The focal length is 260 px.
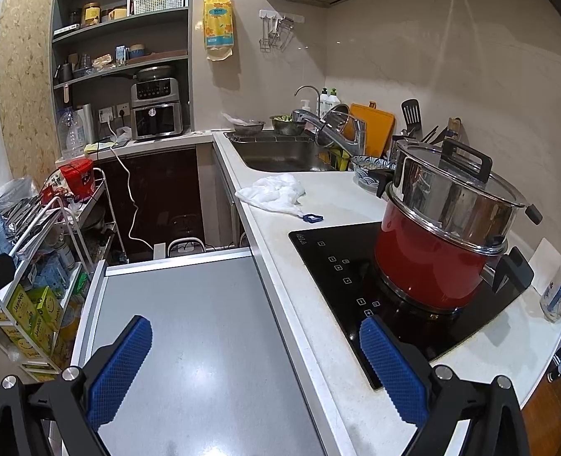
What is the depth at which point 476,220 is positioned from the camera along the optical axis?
22.4 centimetres

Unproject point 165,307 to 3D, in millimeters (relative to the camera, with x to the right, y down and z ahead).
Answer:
(-214, 146, 425)

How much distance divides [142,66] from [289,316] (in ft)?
4.33

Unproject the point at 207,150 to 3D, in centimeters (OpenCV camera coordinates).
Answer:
(-37.3, -41.2, 125.5)

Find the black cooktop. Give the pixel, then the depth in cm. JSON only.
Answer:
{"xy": [336, 277], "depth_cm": 35.0}

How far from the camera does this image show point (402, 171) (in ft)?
0.98

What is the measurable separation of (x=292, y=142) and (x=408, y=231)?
1.00 metres

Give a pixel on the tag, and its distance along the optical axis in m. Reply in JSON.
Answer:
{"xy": [312, 218], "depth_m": 0.491}

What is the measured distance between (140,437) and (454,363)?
425 mm

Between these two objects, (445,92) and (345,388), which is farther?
(445,92)

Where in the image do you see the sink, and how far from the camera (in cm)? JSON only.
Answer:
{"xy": [282, 157], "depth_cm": 122.4}

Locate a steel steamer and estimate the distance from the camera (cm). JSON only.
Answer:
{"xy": [440, 236], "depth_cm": 24.9}

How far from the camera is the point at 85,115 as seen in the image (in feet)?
3.22

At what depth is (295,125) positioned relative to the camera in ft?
3.77

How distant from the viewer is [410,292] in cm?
30.2

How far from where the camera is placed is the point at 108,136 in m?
1.16

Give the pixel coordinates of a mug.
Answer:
[558, 294]

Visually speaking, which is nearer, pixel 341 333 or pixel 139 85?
pixel 341 333

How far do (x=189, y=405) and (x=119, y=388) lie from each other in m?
0.30

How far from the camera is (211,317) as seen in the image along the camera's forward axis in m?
0.42

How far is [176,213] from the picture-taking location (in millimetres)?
1412

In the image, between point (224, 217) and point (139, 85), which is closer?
point (139, 85)
